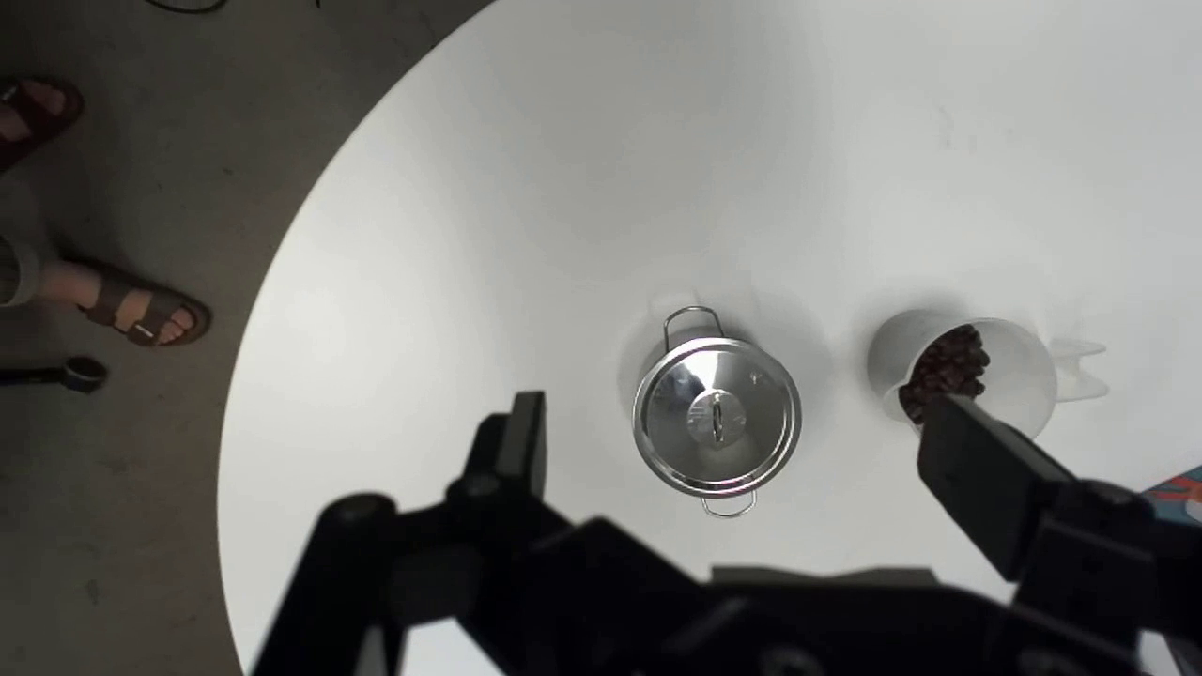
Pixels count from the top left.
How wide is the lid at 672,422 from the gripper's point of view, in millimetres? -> 101
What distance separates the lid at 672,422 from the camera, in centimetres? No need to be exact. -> 42
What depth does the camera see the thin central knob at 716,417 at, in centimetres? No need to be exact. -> 42
